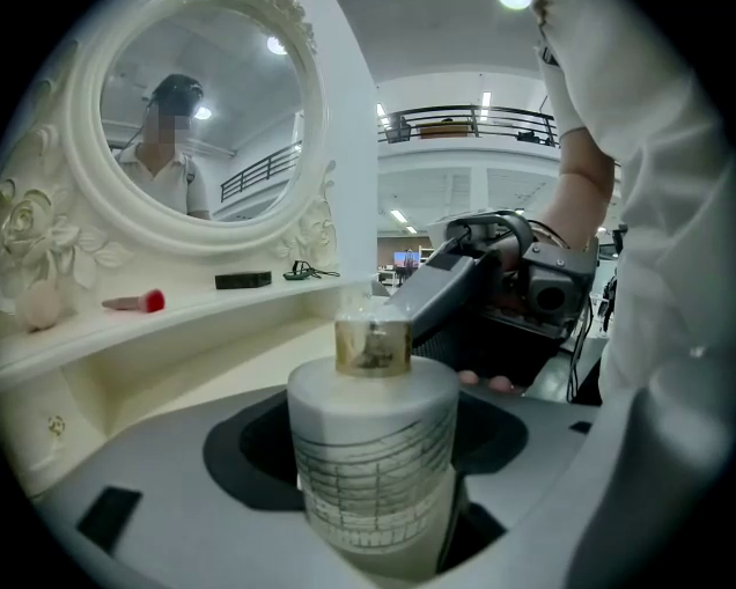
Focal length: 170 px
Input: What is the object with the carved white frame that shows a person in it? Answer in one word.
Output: Mirror
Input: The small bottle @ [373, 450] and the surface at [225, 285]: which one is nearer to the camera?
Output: the small bottle @ [373, 450]
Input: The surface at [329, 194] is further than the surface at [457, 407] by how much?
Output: approx. 36.9 cm
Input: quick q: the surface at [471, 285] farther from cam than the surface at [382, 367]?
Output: yes
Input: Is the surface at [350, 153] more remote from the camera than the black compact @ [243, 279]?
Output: yes
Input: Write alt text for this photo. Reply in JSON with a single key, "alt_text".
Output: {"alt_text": "Fisheye view of a white vanity with an ornate framed mirror, a bottle with a gold neck in the foreground, and a person's arm beside a mechanical device."}
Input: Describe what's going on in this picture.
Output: A bottle is held close to the camera in front of a white vanity, while a person in a white top stands nearby with a grey and black device at their hand.
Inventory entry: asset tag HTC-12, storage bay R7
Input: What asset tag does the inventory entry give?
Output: Asset tag HTC-12
